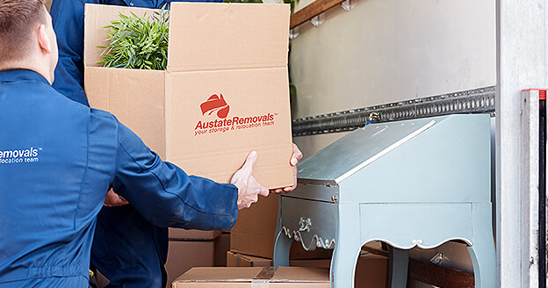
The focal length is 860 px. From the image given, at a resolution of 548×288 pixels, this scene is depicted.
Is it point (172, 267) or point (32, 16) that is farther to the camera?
point (172, 267)

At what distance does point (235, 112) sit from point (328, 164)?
434mm

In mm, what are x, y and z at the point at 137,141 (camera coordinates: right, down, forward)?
(-301, -5, 1904)

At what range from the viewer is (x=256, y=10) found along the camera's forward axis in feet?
7.37

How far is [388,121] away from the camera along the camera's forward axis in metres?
3.00

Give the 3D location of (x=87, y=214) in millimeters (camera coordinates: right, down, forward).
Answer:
(-390, 148, 1811)

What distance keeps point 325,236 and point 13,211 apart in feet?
3.11

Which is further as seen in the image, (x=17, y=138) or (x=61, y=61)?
(x=61, y=61)

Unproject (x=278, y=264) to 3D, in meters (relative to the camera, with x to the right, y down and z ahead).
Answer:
(0.02, 0.41, 2.93)

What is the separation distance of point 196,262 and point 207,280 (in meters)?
1.41

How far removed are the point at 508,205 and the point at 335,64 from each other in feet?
5.85

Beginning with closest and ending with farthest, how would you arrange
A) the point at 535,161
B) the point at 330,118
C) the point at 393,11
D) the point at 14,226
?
the point at 14,226 < the point at 535,161 < the point at 393,11 < the point at 330,118

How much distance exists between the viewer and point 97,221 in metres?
2.47

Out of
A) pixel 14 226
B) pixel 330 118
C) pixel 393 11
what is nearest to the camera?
pixel 14 226

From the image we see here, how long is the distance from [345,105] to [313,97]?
1.92 ft

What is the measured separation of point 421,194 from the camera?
2.33 metres

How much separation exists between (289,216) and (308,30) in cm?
173

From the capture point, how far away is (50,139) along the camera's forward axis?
175cm

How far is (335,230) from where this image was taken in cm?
229

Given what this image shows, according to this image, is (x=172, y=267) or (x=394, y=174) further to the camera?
(x=172, y=267)

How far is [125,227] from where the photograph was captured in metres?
2.44

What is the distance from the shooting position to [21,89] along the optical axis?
5.91ft

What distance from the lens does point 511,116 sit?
7.01ft
